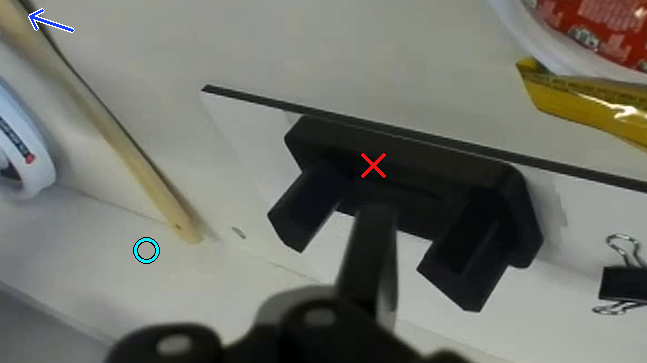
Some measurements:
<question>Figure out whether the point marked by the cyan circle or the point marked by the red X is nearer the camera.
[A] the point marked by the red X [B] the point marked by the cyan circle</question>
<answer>[A]</answer>
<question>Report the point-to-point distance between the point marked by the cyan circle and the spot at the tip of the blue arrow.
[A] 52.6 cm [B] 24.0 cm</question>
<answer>[B]</answer>
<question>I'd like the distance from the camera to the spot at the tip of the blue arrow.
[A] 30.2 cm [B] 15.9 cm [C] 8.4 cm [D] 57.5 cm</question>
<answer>[D]</answer>
